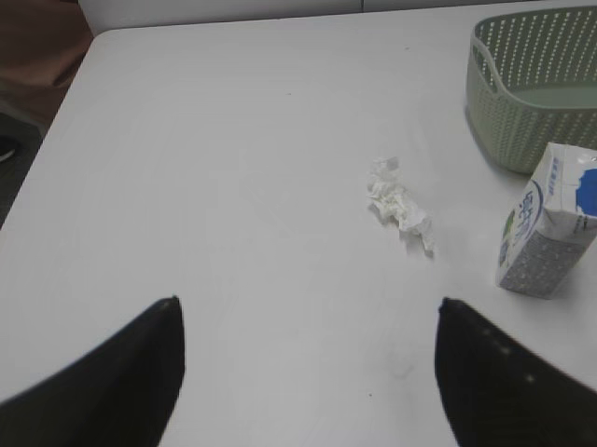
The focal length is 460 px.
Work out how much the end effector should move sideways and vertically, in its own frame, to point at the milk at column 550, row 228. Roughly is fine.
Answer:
Right: 0.16 meters / down: 0.05 meters
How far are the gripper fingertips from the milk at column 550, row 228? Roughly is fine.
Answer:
Roughly 0.24 meters
